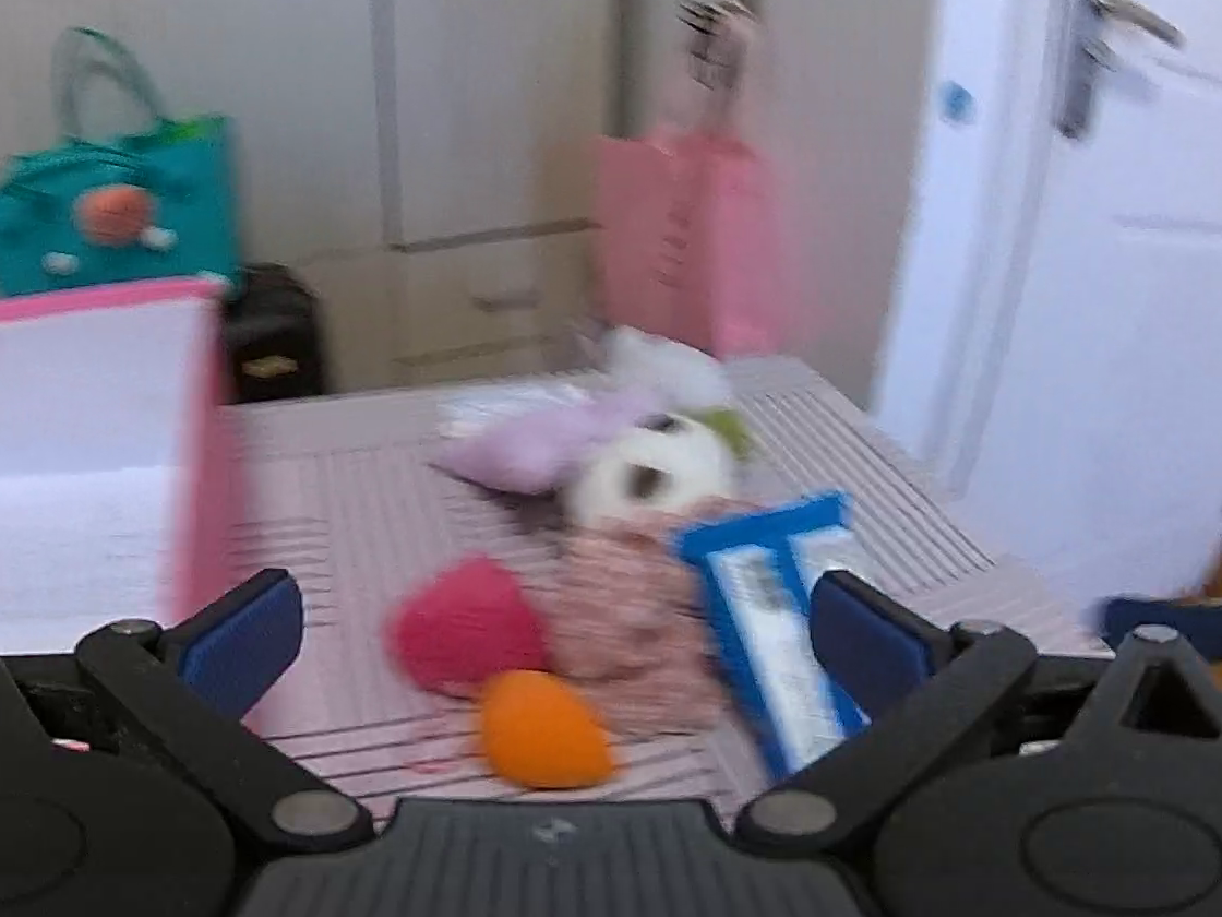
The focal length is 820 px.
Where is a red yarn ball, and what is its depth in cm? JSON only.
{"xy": [469, 626], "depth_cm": 29.4}
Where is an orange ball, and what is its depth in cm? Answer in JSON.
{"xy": [540, 729], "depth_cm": 25.5}
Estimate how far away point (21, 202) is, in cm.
74.6
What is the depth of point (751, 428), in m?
0.493
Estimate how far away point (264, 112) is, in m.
1.008
